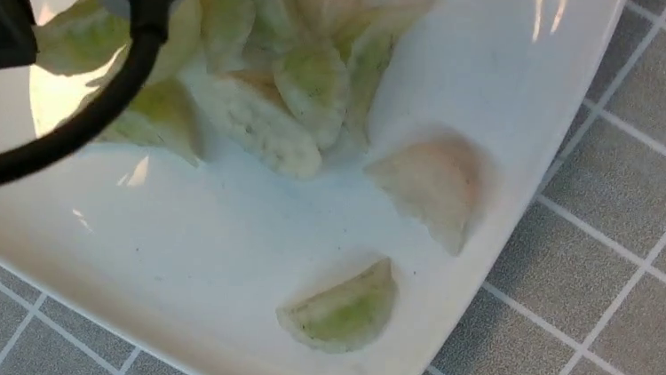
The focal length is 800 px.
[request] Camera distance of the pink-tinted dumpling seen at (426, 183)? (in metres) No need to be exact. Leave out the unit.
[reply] 0.31
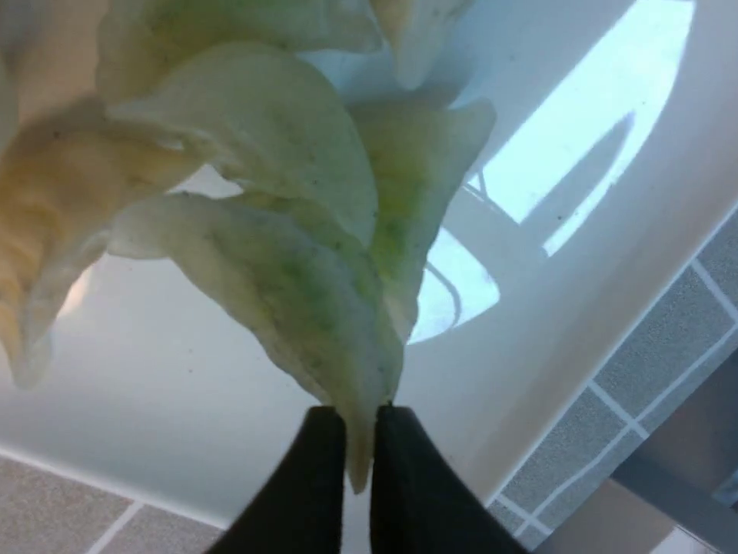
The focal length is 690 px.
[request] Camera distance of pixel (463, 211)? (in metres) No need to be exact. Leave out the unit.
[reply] 0.18
